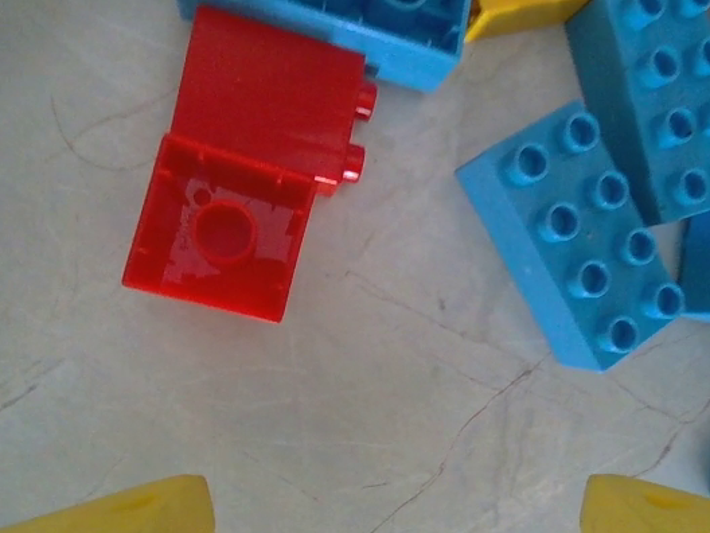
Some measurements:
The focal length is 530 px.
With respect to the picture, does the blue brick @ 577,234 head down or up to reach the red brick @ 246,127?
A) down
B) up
B
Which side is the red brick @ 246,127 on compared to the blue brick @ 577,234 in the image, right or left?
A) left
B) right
A
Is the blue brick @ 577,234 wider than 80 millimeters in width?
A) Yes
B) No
B
